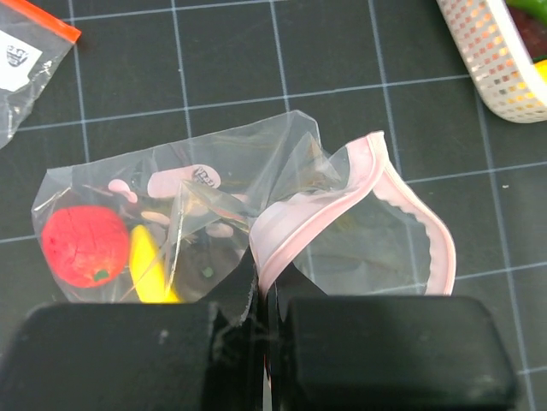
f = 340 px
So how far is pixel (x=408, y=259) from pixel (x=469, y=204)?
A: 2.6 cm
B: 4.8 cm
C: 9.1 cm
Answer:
C
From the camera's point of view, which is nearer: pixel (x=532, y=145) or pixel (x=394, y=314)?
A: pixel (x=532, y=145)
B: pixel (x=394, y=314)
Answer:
B
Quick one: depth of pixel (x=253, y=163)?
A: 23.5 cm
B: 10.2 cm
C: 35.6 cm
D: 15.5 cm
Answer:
C
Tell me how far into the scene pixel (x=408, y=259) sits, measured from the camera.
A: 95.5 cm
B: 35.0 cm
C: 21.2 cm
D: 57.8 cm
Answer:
B
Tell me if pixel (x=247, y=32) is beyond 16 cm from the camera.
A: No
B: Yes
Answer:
B
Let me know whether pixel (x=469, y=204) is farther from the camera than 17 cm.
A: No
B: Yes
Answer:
B
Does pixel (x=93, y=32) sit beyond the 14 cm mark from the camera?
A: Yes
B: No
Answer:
A
